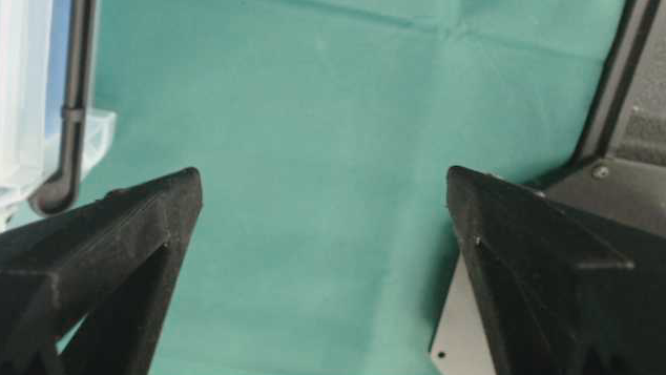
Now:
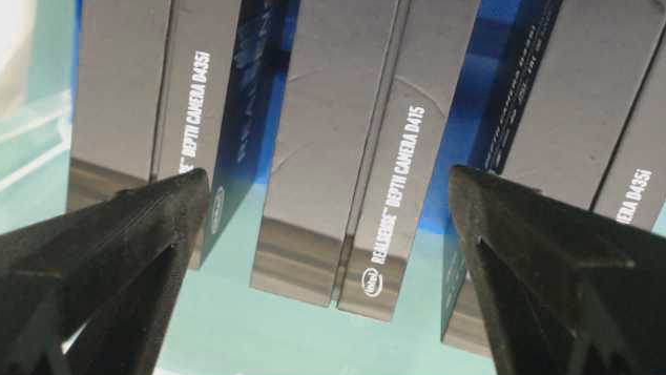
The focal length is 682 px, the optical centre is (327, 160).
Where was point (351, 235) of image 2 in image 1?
out of view
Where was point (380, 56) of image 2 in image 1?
out of view
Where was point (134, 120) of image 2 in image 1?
out of view
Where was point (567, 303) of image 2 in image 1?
on the gripper
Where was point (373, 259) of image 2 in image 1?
out of view
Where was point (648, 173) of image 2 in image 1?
out of view
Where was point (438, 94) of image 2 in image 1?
out of view
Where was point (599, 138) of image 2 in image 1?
out of view
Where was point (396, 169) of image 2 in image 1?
out of view
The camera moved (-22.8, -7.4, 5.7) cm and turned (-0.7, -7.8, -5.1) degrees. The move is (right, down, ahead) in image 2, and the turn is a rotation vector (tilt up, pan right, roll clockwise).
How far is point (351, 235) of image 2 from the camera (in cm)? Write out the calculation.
In image 1: out of view, so can't triangulate
Estimated depth ≈ 24.0 cm
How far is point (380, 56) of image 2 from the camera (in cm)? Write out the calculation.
In image 1: out of view, so can't triangulate
Estimated depth ≈ 21.5 cm
